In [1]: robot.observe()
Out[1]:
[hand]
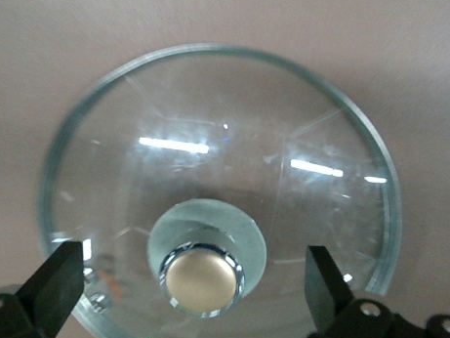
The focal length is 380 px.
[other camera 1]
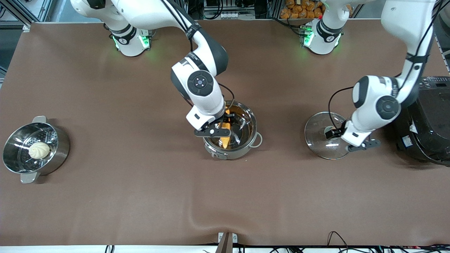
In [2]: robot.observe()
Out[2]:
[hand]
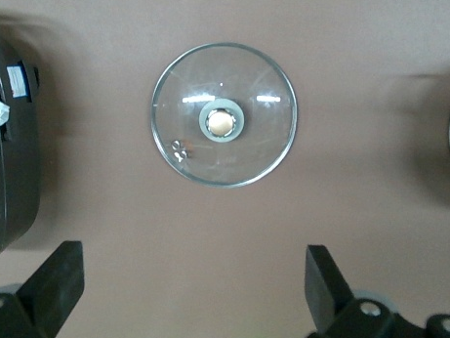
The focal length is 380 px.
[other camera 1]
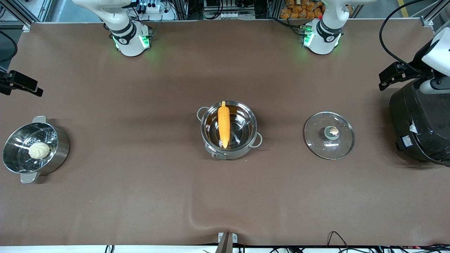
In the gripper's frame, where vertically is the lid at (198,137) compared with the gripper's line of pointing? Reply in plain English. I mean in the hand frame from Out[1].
Jog 45 millimeters up.
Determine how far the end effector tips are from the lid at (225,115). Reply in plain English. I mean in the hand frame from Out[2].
Something like 406 millimeters.
